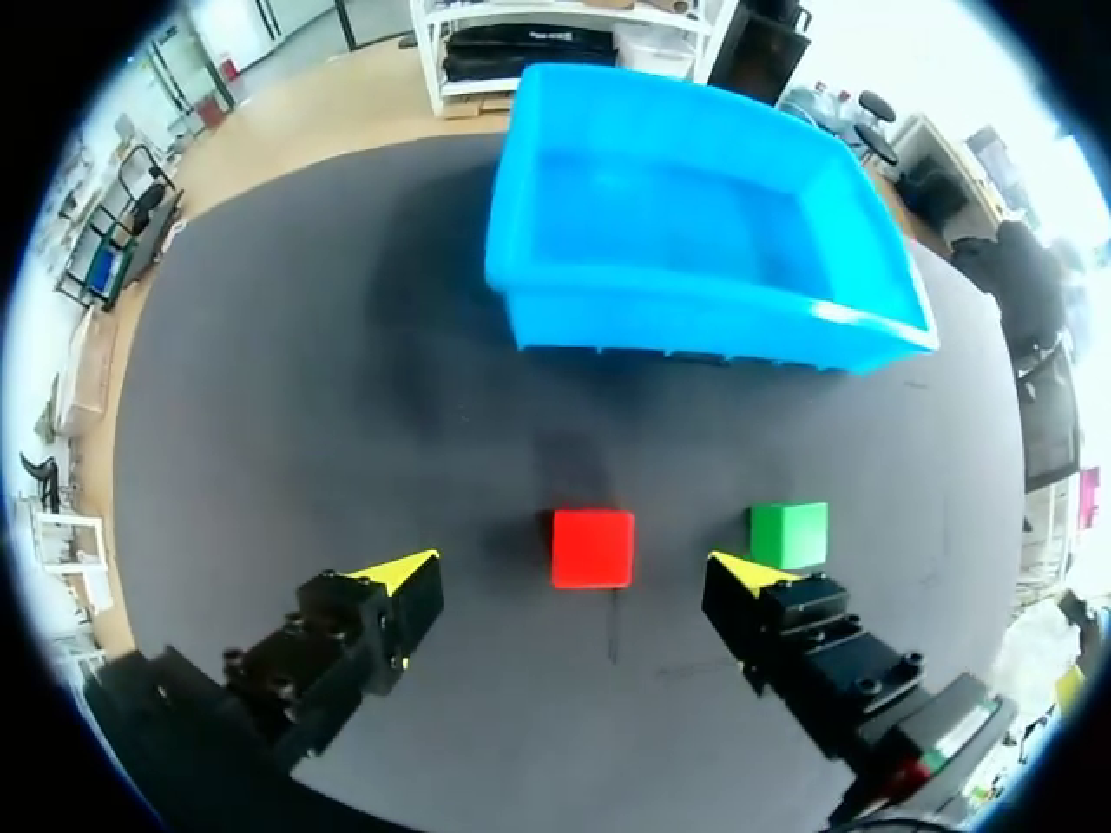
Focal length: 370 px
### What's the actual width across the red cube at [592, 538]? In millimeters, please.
30 millimeters

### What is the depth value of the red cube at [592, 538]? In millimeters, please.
131 millimeters

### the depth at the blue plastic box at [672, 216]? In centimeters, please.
19.2 centimeters

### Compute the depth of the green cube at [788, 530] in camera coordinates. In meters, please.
0.137 meters

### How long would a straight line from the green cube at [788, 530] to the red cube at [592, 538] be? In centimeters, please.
8.8 centimeters

